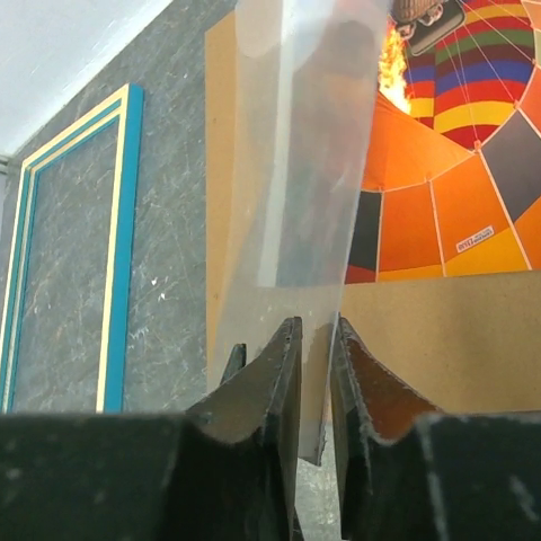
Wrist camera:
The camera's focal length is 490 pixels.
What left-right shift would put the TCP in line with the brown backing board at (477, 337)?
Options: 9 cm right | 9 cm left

9 cm right

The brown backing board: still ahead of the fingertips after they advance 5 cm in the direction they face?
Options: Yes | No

Yes

